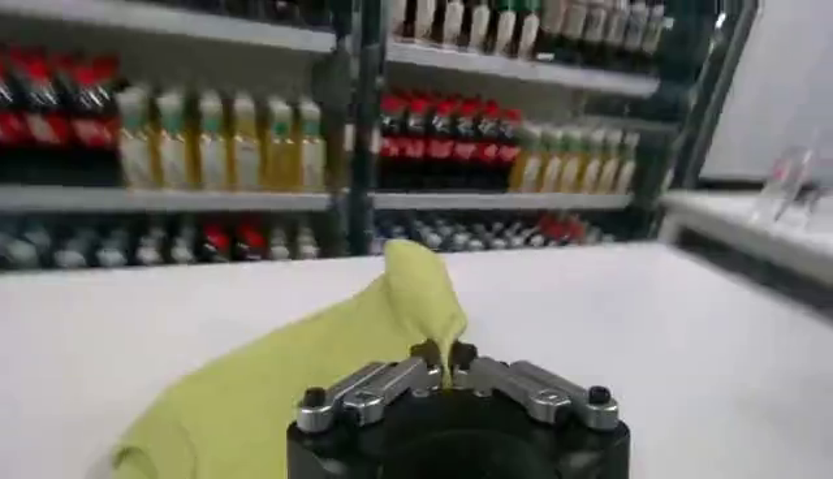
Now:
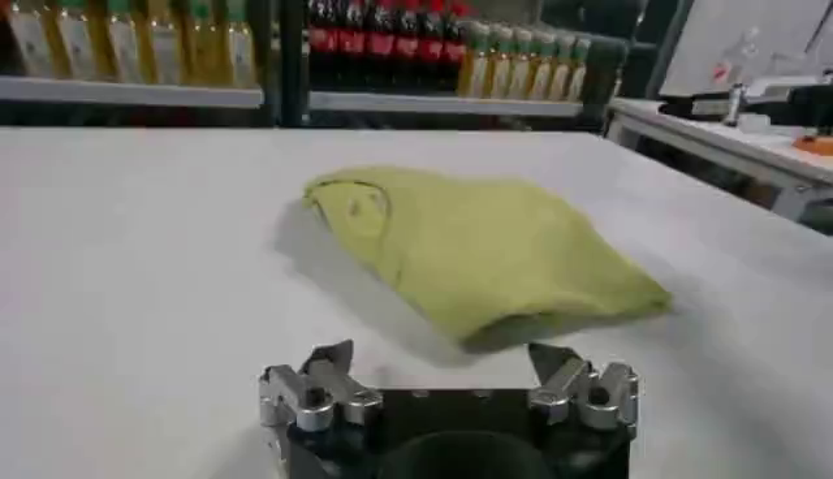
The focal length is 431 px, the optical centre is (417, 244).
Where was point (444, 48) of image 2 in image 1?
[499, 151]
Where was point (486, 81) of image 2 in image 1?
[538, 178]
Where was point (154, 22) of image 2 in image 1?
[240, 139]
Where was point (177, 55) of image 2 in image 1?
[256, 166]
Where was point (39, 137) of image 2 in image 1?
[164, 278]
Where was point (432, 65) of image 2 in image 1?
[488, 166]
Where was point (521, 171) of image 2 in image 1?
[607, 298]
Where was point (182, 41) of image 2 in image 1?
[262, 153]
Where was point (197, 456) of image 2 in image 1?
out of view
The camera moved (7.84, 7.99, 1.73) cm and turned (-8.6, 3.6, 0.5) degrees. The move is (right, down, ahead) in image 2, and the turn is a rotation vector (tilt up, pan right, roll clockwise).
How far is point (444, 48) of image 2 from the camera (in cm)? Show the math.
Same point in image 1: (499, 151)
Lens distortion: small
With the camera's turn undone = (499, 151) rotated by (8.6, -3.6, -0.5) degrees = (473, 81)
Shift in y = 81 - 48 = 33 px
Pixels from centre = 81 - 244 = -163 px
Depth = (focal length * move down - pixels from centre * move ahead) / shift = (431 * 7.99 - (-163) * 1.73) / 33 = (3443.69 - (-281.99)) / 33 = 3725.68 / 33 = 112.9 cm
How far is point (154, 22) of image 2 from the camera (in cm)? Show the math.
Same point in image 1: (240, 139)
Lens distortion: small
With the camera's turn undone = (240, 139) rotated by (8.6, -3.6, -0.5) degrees = (196, 65)
Shift in y = 65 - 22 = 43 px
Pixels from centre = 65 - 244 = -179 px
Depth = (focal length * move down - pixels from centre * move ahead) / shift = (431 * 7.99 - (-179) * 1.73) / 43 = (3443.69 - (-309.67)) / 43 = 3753.36 / 43 = 87.3 cm
